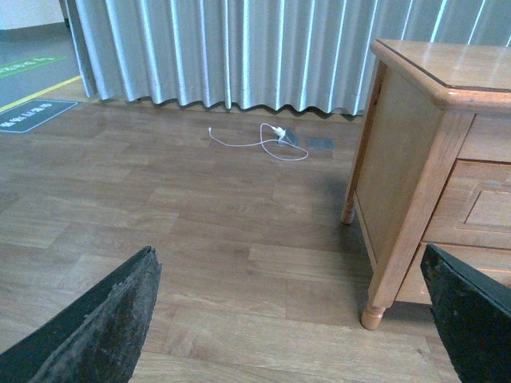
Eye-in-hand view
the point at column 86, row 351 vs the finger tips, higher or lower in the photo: lower
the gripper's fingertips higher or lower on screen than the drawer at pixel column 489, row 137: lower
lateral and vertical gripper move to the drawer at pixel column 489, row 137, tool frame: right 29.3 centimetres, down 7.2 centimetres
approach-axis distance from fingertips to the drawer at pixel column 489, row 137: 31.2 centimetres
